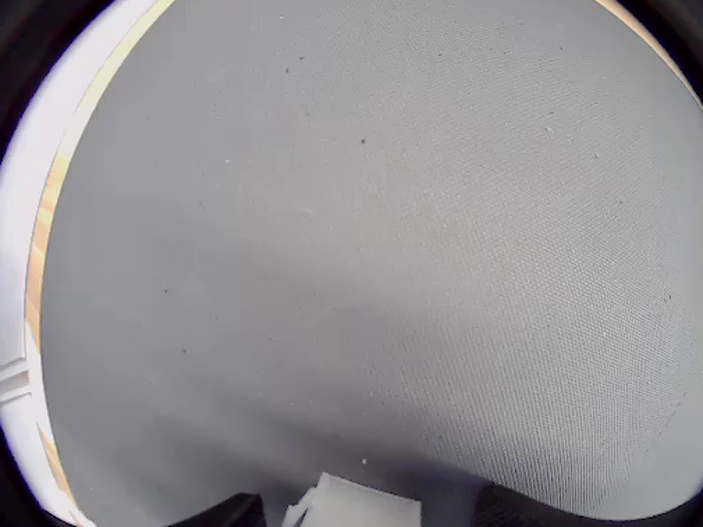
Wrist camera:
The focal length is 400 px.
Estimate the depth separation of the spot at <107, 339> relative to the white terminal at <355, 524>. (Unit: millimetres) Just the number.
28
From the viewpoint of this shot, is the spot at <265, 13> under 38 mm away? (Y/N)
N
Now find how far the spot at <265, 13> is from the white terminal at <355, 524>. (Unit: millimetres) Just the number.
133
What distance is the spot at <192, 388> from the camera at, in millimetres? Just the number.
84
